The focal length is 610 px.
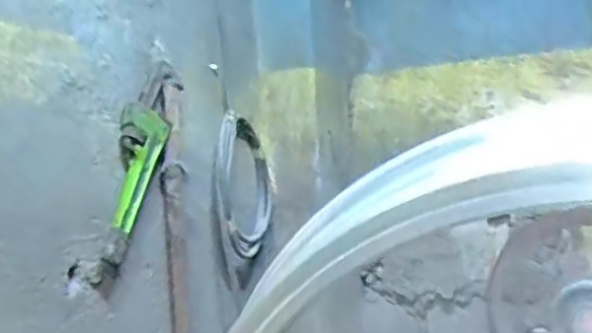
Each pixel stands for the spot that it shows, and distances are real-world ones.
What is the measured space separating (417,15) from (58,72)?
0.724 metres

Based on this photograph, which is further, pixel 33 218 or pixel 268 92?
pixel 268 92

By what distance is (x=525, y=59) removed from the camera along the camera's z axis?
1.059 metres

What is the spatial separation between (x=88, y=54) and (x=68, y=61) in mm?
27

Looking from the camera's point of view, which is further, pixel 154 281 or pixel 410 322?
pixel 410 322

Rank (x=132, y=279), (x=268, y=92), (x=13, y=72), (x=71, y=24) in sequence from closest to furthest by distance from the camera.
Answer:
(x=13, y=72) → (x=71, y=24) → (x=132, y=279) → (x=268, y=92)

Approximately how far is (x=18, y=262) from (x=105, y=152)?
0.555 ft

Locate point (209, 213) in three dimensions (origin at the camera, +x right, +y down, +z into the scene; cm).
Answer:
(-12.3, 6.7, 86.8)

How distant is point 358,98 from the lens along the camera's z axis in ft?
3.879

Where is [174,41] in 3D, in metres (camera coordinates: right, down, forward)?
(-0.166, -0.172, 0.837)

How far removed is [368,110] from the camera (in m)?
1.180

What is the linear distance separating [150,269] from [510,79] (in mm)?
697

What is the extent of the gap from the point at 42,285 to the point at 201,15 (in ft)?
1.497

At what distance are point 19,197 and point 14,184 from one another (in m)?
0.015

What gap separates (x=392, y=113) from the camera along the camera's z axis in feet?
3.854

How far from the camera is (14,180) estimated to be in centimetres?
61.4

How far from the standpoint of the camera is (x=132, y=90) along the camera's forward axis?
0.752 m

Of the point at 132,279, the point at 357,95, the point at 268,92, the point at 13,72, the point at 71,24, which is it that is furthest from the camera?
the point at 357,95

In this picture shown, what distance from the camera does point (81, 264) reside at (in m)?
0.683

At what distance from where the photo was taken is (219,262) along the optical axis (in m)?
0.892

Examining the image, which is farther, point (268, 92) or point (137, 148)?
point (268, 92)

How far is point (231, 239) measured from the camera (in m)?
0.905

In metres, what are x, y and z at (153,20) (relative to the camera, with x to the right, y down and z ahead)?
(-0.184, -0.187, 0.785)
